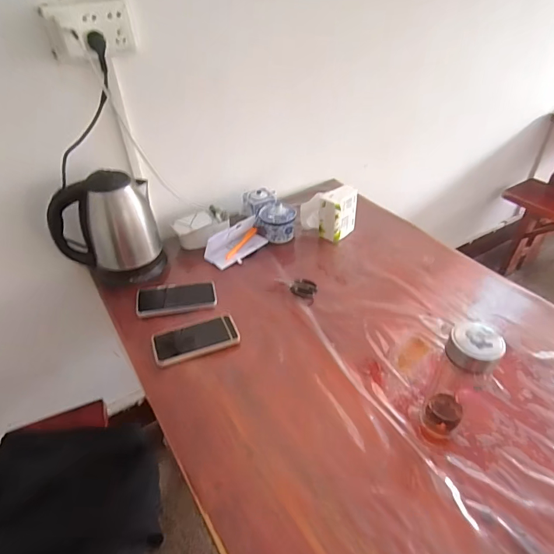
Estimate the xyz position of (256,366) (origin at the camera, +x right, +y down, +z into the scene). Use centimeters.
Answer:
(-3.7, 16.3, 71.4)

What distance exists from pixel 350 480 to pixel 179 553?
81.4cm

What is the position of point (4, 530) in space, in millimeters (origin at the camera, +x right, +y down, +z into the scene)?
(-516, 481, 741)

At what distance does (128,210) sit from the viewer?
2.710 feet

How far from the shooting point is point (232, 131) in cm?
113.8

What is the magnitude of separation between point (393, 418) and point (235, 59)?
97.1 centimetres

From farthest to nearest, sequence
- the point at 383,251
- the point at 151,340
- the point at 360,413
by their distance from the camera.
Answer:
1. the point at 383,251
2. the point at 151,340
3. the point at 360,413

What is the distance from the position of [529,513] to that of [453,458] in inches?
4.20

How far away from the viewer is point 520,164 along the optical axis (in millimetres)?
1834

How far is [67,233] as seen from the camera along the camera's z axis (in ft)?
2.681

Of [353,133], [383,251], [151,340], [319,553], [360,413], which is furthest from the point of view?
[353,133]

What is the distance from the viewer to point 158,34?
953 mm

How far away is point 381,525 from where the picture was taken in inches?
20.10

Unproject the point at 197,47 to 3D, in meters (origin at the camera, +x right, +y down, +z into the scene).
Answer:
(-0.207, -0.595, 1.016)

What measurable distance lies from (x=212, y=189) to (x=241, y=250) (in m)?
0.297

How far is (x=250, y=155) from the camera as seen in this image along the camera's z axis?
118.3cm

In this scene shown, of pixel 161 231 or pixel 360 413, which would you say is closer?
pixel 360 413

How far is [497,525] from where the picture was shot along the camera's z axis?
0.508 m

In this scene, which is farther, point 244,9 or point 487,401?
point 244,9

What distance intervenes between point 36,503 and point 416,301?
0.879 meters

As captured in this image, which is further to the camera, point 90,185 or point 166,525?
point 166,525

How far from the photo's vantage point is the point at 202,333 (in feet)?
4.025

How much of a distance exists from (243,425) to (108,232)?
0.494 meters
